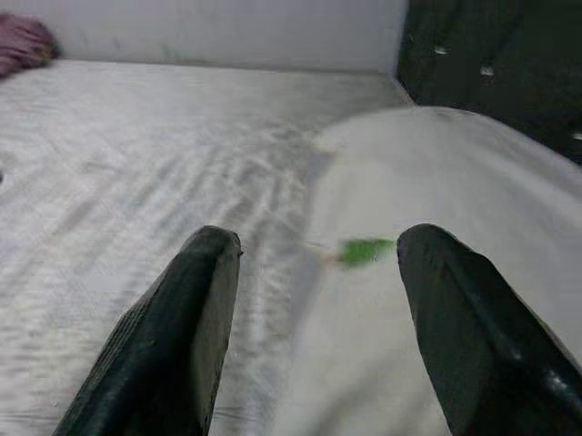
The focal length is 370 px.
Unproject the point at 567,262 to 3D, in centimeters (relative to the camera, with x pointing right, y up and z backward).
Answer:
(19.2, -3.3, -25.5)

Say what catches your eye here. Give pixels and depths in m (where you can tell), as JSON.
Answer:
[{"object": "blurred green scrap", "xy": [364, 250], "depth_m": 0.306}, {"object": "pink cloth", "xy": [23, 40]}, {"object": "pillow", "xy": [427, 182], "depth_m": 0.344}]

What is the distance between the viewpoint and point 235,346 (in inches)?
15.15

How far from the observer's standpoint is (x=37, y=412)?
321 millimetres

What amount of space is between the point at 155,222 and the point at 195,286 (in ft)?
1.71

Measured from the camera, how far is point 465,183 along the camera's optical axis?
33.3 centimetres

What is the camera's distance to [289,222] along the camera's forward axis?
0.57 meters

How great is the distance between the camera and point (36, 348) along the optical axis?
372 mm

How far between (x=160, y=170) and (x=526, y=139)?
1.905 ft

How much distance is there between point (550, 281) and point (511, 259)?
0.085 ft

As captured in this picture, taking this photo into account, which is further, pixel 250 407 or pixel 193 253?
pixel 250 407

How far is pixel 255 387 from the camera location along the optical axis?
350 millimetres

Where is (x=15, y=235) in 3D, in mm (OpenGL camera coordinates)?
(-382, -30, -516)

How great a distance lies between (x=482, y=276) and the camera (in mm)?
71

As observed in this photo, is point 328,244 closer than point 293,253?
Yes

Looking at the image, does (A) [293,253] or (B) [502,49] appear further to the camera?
(B) [502,49]

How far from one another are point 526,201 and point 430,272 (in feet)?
0.91

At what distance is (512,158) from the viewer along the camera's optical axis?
0.36 meters
